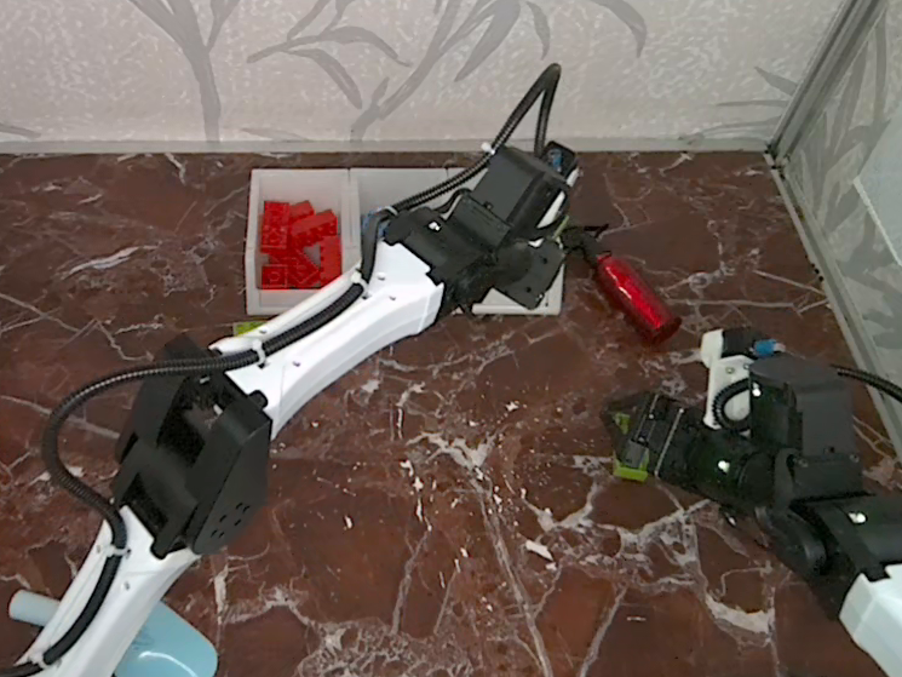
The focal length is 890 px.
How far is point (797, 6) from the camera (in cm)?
111.1
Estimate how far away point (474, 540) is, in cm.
88.6
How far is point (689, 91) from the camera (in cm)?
121.7
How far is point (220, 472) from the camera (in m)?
0.553
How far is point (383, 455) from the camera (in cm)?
94.5
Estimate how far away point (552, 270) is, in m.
0.822
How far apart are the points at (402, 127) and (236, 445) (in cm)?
76.9
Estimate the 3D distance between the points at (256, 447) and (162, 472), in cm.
8.5
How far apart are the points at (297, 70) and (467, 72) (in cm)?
22.8
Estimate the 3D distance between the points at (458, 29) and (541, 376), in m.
0.447
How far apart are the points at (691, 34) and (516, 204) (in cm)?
58.0
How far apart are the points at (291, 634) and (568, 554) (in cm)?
28.2
